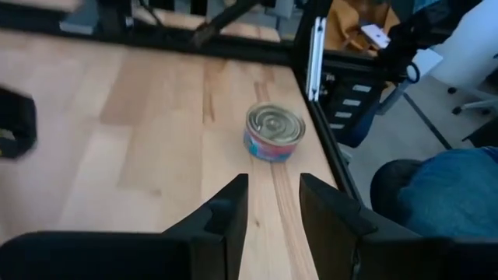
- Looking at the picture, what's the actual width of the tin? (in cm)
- 7.4 cm
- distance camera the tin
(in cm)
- 34.4 cm
